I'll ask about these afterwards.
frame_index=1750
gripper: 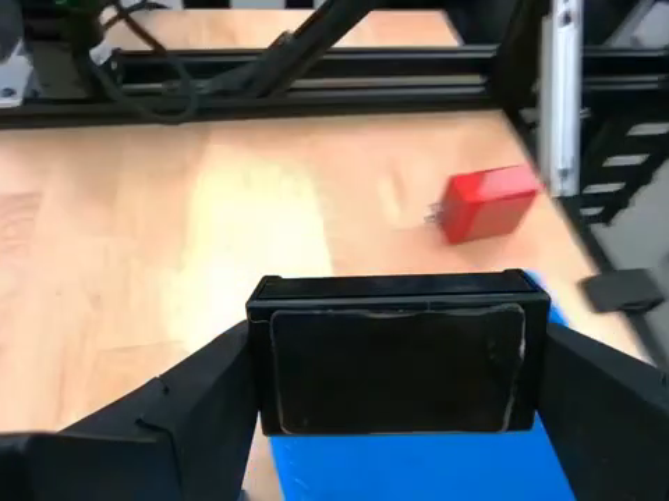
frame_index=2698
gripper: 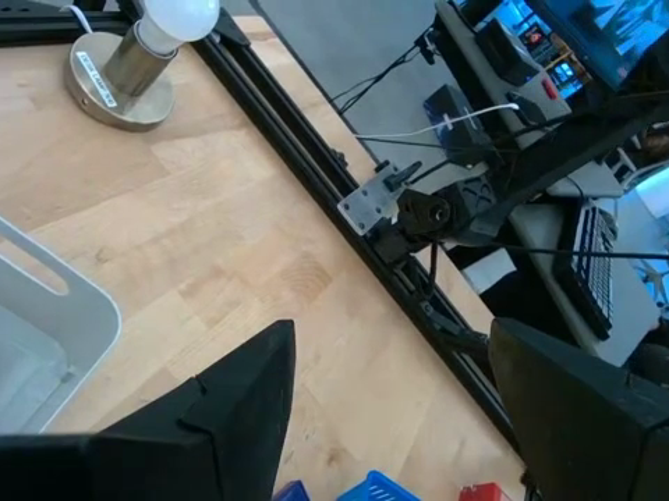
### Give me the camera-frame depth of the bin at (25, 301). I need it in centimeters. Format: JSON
{"estimate_cm": 29.2}

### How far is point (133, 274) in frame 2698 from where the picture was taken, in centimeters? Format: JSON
{"estimate_cm": 37.4}

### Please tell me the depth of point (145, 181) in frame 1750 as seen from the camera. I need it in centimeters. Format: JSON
{"estimate_cm": 32.9}

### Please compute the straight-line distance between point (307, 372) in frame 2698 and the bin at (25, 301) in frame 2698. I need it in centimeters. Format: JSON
{"estimate_cm": 24.2}

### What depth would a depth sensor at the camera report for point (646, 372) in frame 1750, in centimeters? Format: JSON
{"estimate_cm": 7.3}

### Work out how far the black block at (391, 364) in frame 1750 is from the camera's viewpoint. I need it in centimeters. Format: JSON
{"estimate_cm": 9.4}

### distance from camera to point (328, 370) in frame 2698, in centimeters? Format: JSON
{"estimate_cm": 45.8}

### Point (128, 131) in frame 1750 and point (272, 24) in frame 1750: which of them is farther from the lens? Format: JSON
{"estimate": "point (272, 24) in frame 1750"}

